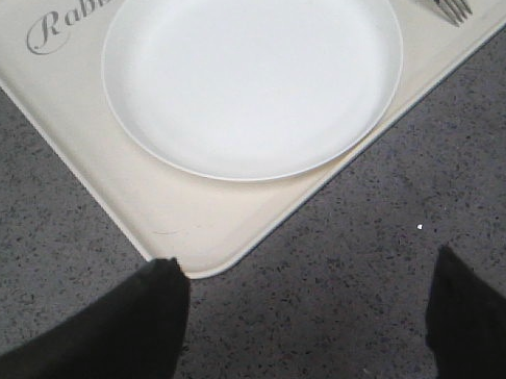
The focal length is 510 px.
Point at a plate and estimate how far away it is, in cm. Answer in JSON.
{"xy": [250, 66], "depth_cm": 33.4}
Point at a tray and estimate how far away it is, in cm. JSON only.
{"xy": [42, 19], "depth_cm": 35.6}
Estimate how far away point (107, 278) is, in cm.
27.9
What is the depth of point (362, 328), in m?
0.264
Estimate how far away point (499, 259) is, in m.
0.279
